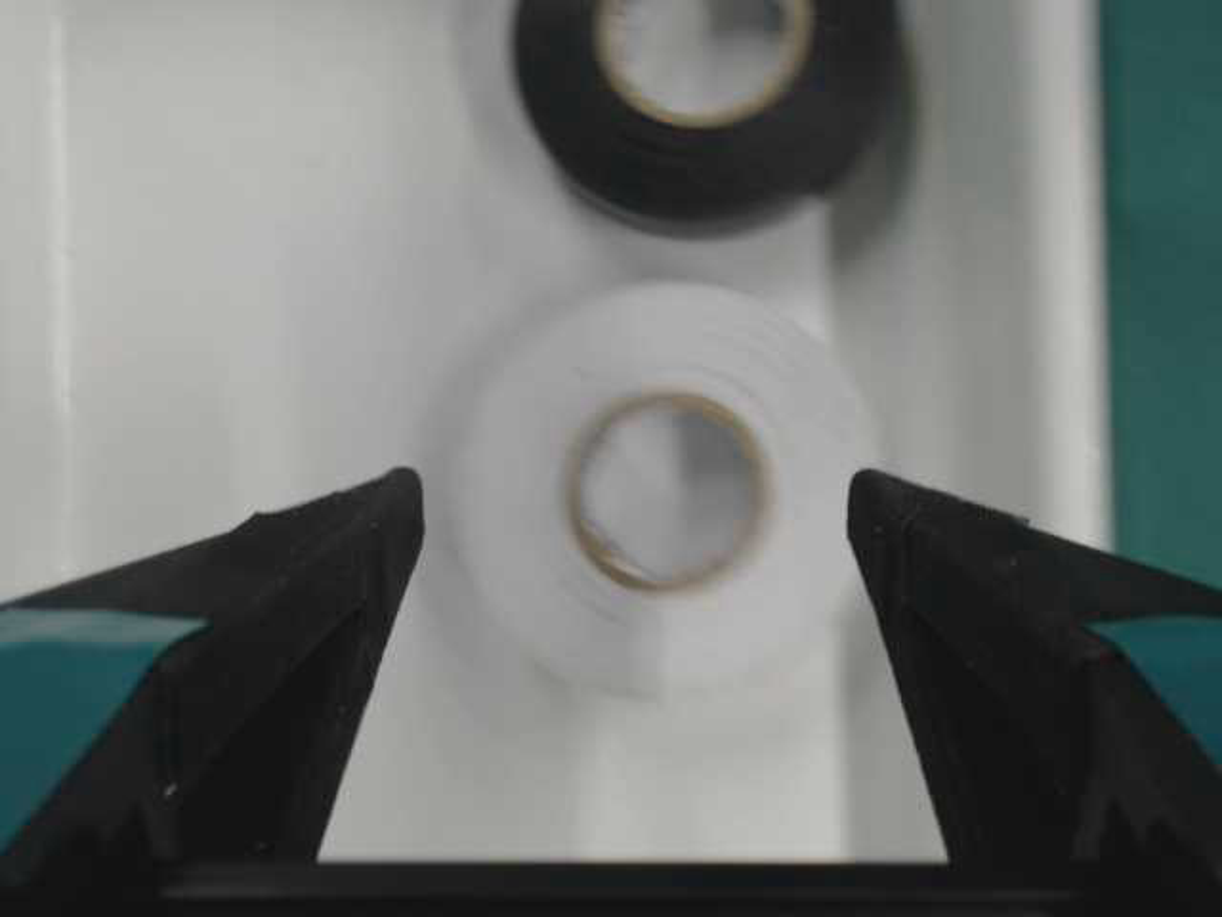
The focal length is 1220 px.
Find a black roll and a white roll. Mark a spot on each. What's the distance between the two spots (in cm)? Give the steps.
Black roll: pixel (652, 167), depth ≈ 21.6 cm
White roll: pixel (715, 344), depth ≈ 21.3 cm
Gap in the image plane ≈ 3.4 cm
Depth gap = 21.6 - 21.3 = 0.3 cm
Total distance = √(gap in the image plane² + depth gap²) = √(3.4² + 0.3²) = 3.4 cm
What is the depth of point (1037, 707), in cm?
10.0
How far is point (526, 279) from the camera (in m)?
0.24
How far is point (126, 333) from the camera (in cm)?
24.9
